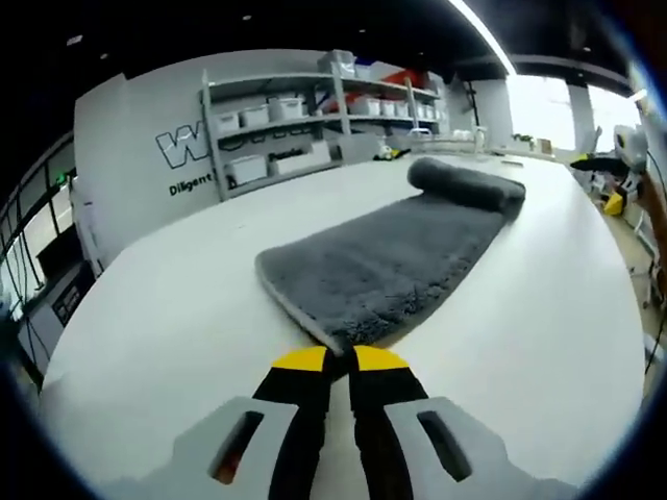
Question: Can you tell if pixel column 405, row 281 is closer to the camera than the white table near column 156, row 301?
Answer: yes

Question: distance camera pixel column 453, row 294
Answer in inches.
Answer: 5.8 inches

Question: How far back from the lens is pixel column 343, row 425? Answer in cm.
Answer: 8.0 centimetres

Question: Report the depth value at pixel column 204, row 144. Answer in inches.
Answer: 77.7 inches

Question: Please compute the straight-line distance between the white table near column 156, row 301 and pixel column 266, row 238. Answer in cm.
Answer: 19.1 centimetres

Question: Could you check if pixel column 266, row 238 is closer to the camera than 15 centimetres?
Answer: no

